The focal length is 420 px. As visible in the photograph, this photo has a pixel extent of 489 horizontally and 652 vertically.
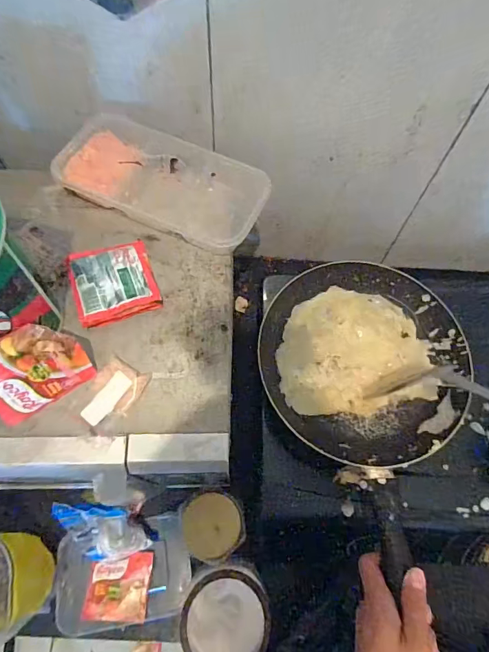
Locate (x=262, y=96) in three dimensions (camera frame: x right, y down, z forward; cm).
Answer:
(2.1, -26.0, 46.7)

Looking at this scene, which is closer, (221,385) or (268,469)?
(221,385)

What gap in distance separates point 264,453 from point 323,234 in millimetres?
380

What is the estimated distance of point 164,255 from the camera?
440 mm

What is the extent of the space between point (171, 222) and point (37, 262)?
140mm

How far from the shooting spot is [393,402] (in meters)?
0.509

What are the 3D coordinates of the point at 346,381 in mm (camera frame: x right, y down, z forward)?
(127, 69, 517)

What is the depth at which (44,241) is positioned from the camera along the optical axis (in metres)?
0.436

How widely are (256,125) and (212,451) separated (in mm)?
384

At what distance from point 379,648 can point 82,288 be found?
410 millimetres

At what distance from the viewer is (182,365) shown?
39.3 centimetres

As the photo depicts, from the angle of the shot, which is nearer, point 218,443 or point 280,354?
point 218,443

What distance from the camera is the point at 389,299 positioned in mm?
565

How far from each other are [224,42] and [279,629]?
2.065ft

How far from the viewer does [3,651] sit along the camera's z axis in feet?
3.866

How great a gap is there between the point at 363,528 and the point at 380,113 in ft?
1.586

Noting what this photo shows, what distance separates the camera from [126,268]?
1.352 ft

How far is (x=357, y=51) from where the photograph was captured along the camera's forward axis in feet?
1.390

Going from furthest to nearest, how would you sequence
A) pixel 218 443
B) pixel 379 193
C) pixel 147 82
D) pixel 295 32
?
pixel 379 193
pixel 147 82
pixel 295 32
pixel 218 443

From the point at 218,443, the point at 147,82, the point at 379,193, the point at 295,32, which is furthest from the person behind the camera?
the point at 379,193

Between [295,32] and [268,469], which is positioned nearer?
[295,32]

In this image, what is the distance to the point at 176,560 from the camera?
571 mm

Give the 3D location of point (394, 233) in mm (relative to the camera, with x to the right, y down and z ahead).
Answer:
(248, -152, 681)
